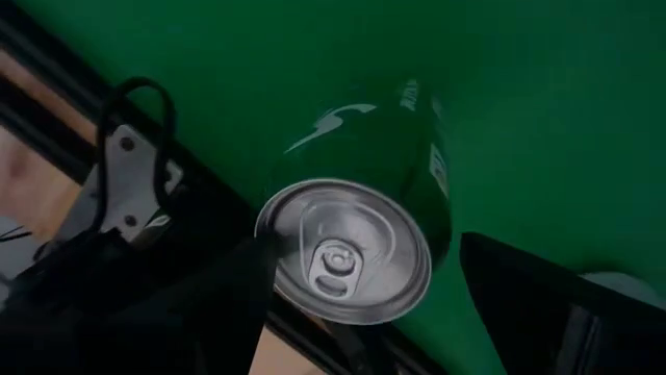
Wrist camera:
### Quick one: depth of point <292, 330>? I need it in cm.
29.8 centimetres

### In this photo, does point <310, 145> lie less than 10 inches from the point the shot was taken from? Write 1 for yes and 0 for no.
1

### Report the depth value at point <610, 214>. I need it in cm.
21.7 centimetres

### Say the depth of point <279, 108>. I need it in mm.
216 millimetres

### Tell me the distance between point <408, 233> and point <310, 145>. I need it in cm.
4.1 centimetres

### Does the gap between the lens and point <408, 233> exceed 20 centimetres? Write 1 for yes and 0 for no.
0

